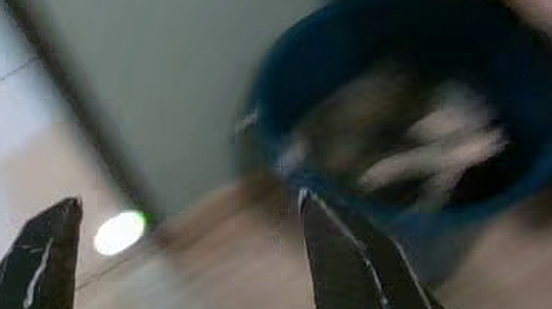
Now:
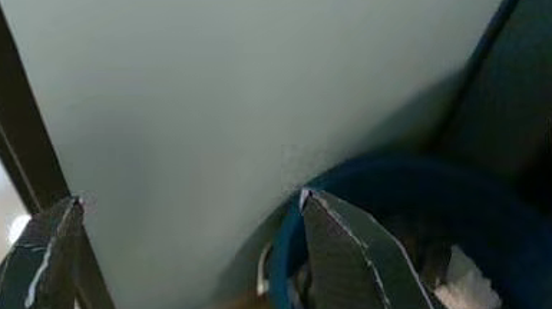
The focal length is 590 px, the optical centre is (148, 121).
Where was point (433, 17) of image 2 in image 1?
out of view
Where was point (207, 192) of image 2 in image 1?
[168, 38]
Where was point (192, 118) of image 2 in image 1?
out of view
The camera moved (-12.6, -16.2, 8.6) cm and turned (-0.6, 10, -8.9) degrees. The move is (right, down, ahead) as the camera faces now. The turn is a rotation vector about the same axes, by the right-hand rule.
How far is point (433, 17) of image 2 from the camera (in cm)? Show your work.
Same point in image 1: out of view, so can't triangulate
Depth ~ 49.4 cm
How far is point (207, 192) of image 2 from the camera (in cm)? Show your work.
Same point in image 1: (168, 38)
Lens distortion: small
Without the rotation = (168, 38) rotated by (0.6, -10, 8.9) degrees = (78, 27)
Disparity in y = 27 - 192 = -165 px
Pixels from centre = 27 - 121 = -94 px
Depth = (focal length * move down - pixels from centre * move ahead) / disparity = (590 * (-16.2) - (-94) * 8.6) / (-165) = (-9558 - (-808.4)) / (-165) = -8749.6 / (-165) = 53.0 cm
